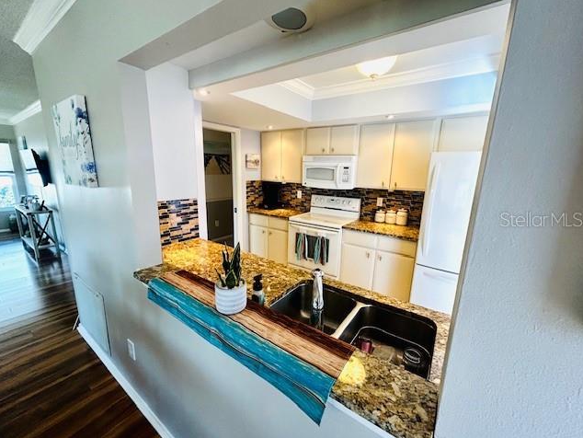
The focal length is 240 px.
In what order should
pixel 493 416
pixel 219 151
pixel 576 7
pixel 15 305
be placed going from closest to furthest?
pixel 576 7
pixel 493 416
pixel 15 305
pixel 219 151

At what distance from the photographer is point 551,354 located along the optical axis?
0.41m

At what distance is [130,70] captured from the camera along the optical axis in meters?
1.14

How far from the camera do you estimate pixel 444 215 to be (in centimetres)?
211

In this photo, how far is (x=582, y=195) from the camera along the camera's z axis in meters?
0.37

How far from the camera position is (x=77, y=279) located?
2.06 m

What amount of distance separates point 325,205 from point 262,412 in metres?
2.88

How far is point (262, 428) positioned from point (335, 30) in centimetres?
171

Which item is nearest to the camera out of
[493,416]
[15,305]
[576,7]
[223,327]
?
[576,7]

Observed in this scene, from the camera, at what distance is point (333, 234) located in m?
2.97

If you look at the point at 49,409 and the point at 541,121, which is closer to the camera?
the point at 541,121

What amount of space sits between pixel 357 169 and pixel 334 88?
980mm

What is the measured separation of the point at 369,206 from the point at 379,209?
143mm

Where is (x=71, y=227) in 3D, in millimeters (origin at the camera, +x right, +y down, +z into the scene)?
(-1794, 69, 1959)

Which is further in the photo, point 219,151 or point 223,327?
point 219,151

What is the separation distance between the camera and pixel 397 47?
3.82ft

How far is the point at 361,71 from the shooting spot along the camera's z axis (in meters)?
1.63

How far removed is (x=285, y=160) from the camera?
360 centimetres

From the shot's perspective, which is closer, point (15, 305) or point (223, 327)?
point (223, 327)

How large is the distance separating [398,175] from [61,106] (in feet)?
9.74

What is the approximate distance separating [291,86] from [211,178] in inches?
121

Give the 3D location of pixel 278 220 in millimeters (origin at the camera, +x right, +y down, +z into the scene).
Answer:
(-195, 17, 3532)

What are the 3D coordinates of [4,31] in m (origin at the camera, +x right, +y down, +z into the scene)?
(-1.98, -1.29, 1.66)
